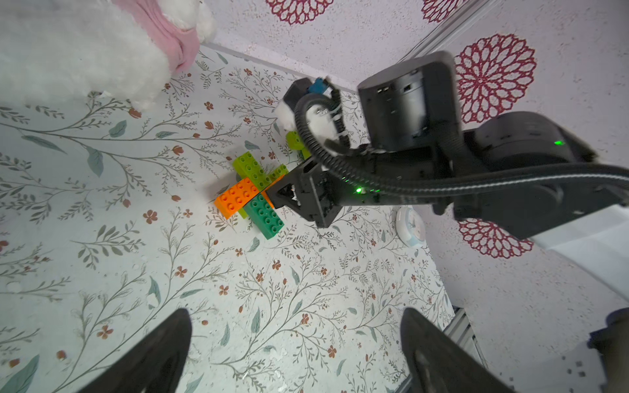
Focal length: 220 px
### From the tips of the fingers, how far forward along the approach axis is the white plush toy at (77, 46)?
0.185 meters

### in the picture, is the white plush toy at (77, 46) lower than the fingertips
no

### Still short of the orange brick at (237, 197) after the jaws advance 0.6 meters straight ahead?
no

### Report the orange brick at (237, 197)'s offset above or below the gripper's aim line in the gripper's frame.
down 0.066 meters

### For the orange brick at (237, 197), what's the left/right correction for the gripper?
left 0.094 meters

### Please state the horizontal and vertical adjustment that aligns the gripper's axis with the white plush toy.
left 0.212 meters; up 0.112 meters

